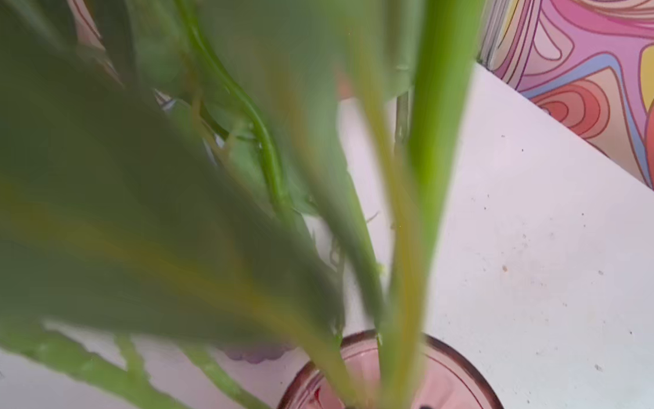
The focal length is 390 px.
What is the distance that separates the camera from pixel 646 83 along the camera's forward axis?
21.72 inches

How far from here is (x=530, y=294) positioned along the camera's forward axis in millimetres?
427

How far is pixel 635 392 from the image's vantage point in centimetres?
35.3

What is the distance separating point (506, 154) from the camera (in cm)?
59.0

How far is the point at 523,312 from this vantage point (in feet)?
1.353

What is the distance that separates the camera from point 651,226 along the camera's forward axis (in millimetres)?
491

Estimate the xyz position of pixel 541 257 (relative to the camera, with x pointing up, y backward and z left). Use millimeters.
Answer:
(-63, -461, -274)

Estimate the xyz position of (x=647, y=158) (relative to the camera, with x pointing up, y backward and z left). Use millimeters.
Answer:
(74, -584, -542)

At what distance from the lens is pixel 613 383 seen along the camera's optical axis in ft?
1.178

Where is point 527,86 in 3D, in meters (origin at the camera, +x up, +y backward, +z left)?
(0.229, -0.756, -0.418)

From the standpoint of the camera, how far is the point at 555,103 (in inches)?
27.96

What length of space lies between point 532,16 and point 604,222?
412 mm

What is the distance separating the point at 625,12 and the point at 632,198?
0.905 feet

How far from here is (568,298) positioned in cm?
42.3

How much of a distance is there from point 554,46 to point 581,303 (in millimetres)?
482

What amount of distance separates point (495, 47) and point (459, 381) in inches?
31.59
